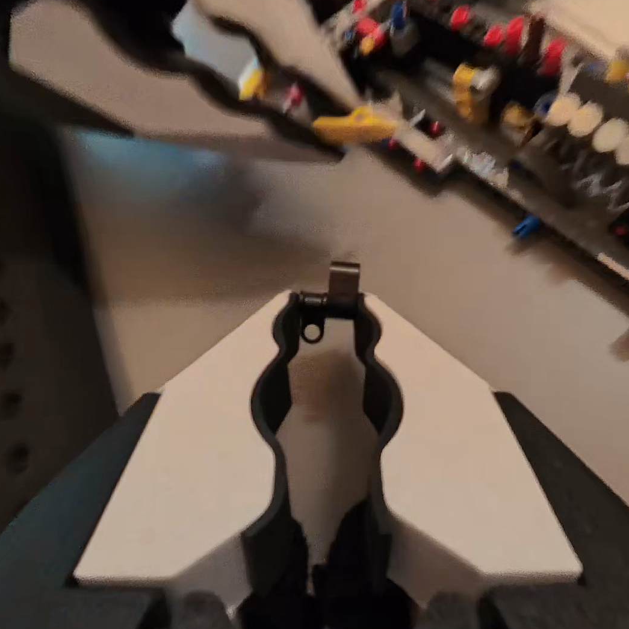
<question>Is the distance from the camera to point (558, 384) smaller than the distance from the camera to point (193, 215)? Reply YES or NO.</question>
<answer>YES.</answer>
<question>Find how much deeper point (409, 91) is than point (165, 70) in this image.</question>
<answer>The gap is 0.05 metres.</answer>
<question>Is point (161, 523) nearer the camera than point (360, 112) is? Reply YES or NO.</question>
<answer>YES.</answer>
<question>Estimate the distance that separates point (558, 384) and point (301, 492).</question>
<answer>Close to 0.09 metres.</answer>
